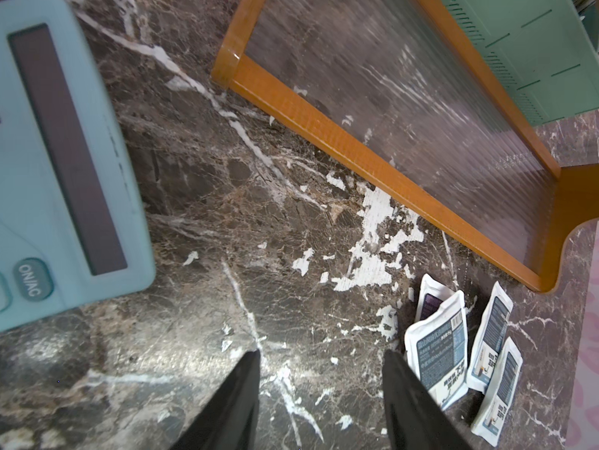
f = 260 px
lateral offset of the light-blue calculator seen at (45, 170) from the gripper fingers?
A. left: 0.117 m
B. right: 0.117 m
A
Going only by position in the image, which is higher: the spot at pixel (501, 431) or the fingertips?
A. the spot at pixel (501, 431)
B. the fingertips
B
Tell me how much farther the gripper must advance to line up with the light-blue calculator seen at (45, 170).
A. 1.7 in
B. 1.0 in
A
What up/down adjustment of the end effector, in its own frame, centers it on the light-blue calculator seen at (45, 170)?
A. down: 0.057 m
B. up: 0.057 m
B
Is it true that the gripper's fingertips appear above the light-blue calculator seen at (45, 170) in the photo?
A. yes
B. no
B
